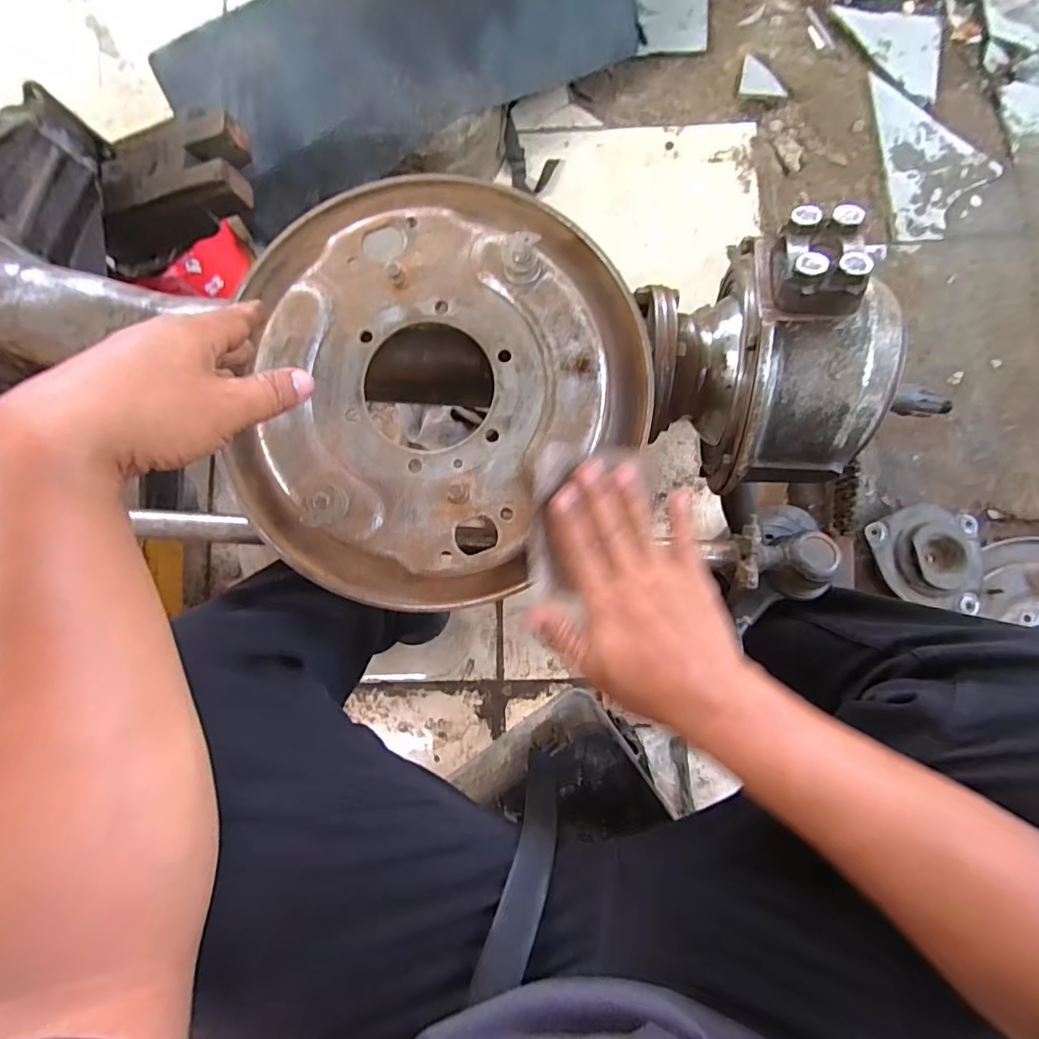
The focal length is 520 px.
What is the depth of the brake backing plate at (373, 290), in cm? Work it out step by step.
Opposite edges: (431, 173), (431, 611)
True size ≈ 30.6 cm
Size in pixels = 611 - 173 = 438 px
Depth = focal length * true size / size in pixels = 520 * 30.6 / 438 = 36.3 cm
